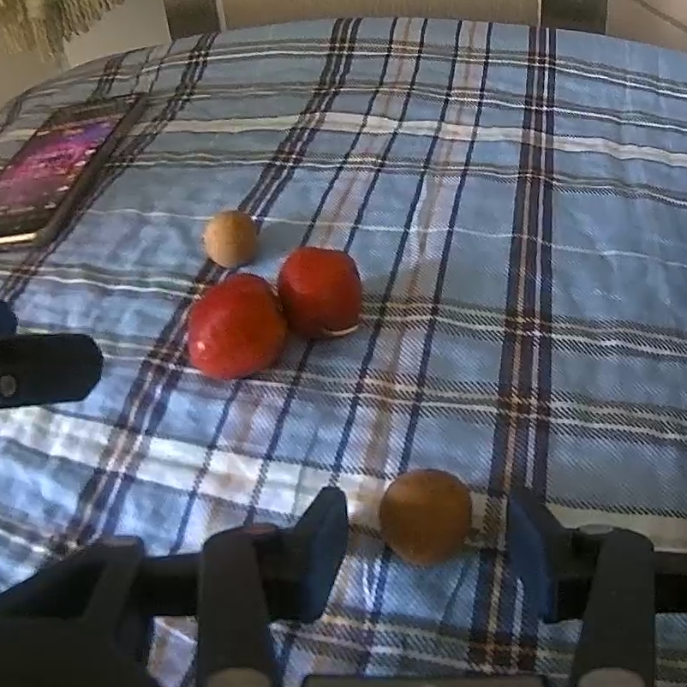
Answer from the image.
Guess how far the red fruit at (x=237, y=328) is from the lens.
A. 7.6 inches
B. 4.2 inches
A

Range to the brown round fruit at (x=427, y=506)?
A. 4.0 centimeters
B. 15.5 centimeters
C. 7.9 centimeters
B

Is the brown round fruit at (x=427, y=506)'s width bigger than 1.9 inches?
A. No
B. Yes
A

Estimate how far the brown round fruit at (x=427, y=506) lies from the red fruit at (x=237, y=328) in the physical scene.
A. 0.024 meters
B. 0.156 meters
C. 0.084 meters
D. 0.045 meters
C

